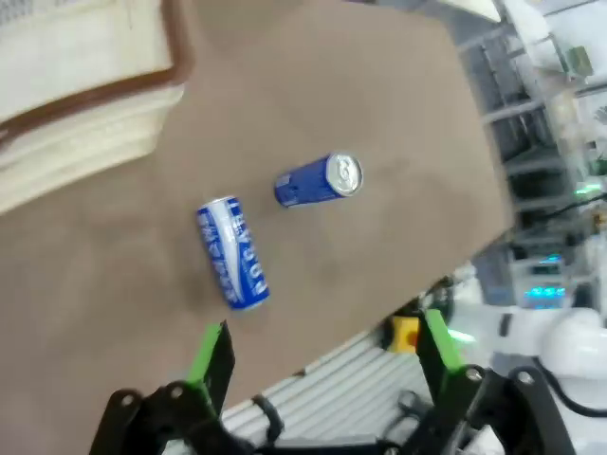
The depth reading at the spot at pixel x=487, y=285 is 231.1 cm.
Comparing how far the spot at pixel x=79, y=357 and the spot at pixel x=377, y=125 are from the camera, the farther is the spot at pixel x=377, y=125.
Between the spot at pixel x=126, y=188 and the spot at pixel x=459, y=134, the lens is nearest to the spot at pixel x=126, y=188.
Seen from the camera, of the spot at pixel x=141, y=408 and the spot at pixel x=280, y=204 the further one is the spot at pixel x=280, y=204.
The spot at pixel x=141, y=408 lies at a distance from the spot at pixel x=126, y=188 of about 35.3 cm.
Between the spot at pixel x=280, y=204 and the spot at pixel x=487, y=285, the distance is 234.9 cm.
